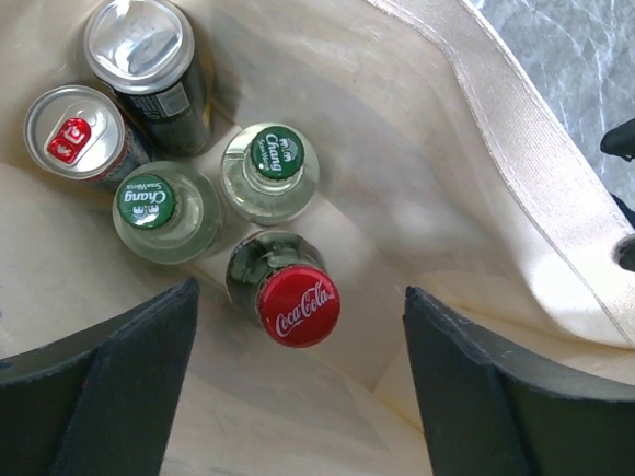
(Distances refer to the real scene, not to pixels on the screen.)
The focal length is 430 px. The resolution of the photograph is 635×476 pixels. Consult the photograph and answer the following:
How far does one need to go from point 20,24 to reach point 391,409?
32.7cm

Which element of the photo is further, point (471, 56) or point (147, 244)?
point (147, 244)

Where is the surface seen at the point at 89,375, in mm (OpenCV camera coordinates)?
(-43, 26, 81)

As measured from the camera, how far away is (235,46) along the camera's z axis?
252mm

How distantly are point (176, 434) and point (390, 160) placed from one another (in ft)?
0.652

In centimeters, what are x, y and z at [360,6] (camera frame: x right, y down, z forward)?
(1.7, -9.1, 16.8)

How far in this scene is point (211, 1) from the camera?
21.6 centimetres

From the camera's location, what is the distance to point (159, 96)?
23.6 centimetres

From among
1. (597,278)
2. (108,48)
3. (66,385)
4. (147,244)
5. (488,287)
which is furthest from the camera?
(488,287)

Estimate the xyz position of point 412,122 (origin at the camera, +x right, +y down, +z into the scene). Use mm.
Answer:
(50, -61, 227)

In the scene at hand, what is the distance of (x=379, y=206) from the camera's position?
0.334 m

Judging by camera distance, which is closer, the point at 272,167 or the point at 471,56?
the point at 471,56

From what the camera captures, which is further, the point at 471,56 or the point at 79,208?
the point at 79,208

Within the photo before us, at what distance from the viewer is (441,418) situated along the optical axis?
105mm

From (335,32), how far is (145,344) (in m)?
0.156

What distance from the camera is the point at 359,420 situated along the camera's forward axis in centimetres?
26.9

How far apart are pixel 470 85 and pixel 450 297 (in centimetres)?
22.4

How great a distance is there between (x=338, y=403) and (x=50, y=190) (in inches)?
8.67

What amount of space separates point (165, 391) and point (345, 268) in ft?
0.905

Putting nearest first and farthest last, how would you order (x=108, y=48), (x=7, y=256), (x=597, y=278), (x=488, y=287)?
(x=7, y=256)
(x=597, y=278)
(x=108, y=48)
(x=488, y=287)

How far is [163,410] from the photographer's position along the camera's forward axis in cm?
12.0

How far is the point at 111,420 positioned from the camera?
0.089 metres

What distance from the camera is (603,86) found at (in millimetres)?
443
